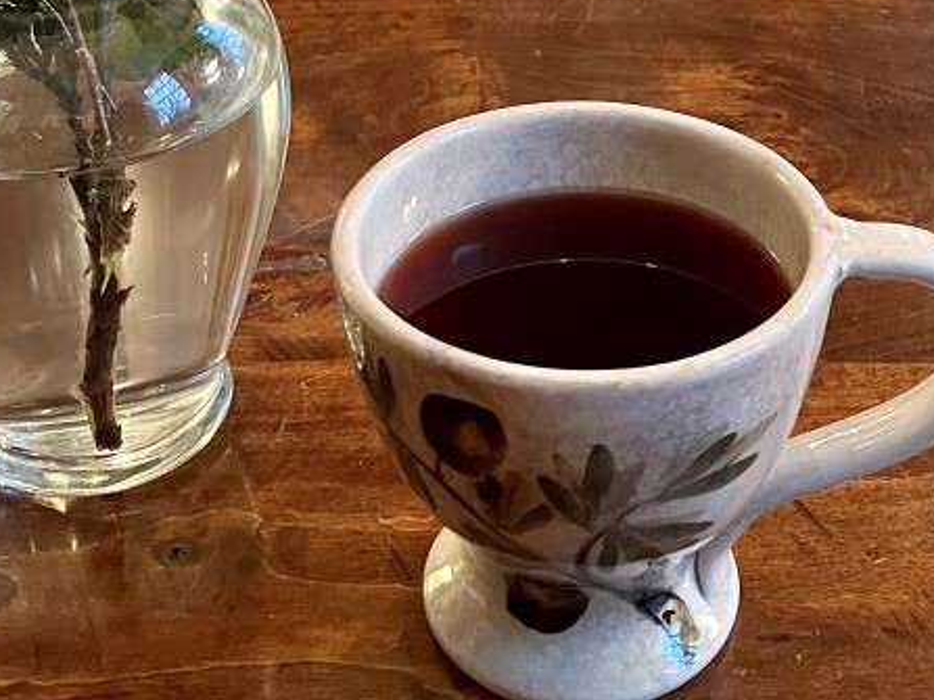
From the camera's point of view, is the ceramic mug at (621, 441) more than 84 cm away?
no
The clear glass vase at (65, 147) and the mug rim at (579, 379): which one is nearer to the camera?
the mug rim
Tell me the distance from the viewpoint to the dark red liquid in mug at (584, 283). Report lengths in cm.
58 cm
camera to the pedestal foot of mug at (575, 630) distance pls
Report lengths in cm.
56 cm
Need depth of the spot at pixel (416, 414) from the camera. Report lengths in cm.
53 cm
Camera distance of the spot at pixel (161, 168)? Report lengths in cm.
60 cm
